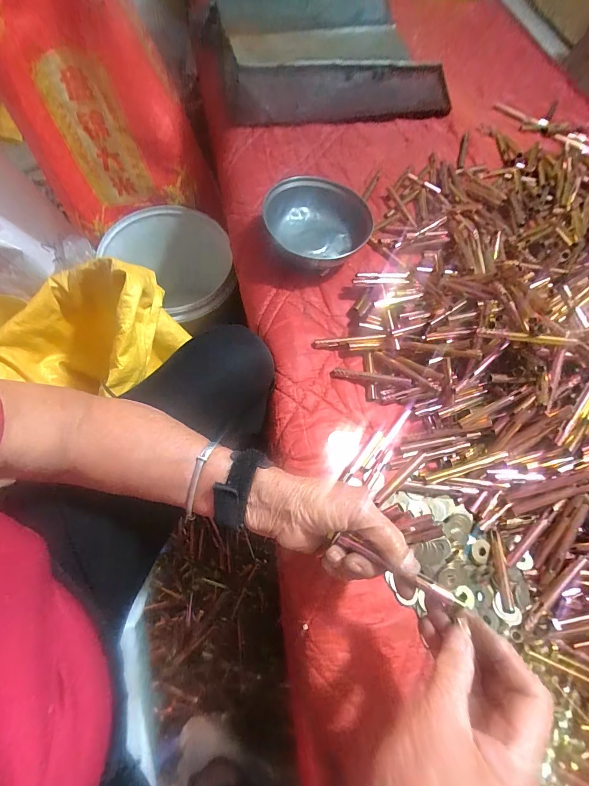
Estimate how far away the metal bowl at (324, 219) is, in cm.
46.7
